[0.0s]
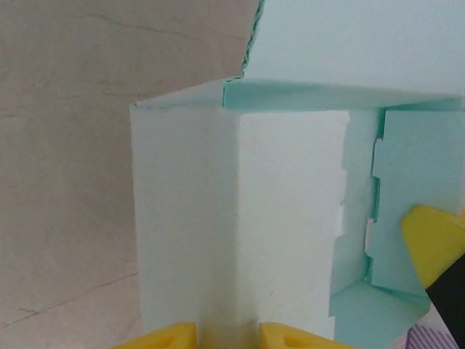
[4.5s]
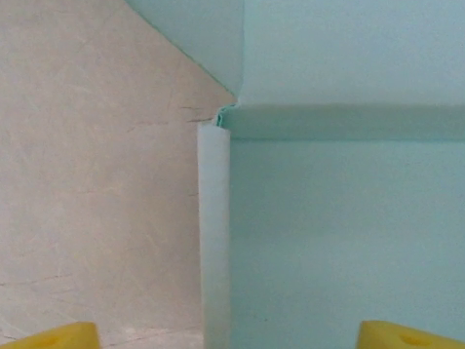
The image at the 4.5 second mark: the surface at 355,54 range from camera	5.5 in
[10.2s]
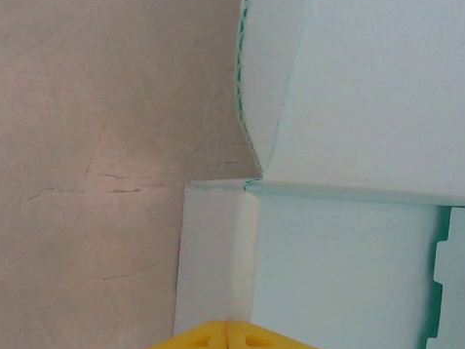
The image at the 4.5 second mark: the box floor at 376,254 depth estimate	5.9 in
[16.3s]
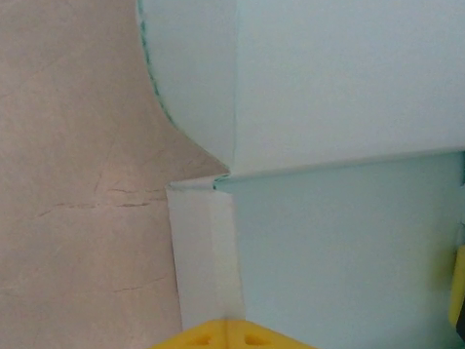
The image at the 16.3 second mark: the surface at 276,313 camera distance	5.3 in
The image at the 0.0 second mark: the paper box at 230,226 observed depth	3.5 in
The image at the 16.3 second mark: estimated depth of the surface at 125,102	4.8 in
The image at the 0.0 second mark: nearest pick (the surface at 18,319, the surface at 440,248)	The surface at 18,319
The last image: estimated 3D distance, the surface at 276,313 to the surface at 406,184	3.0 in
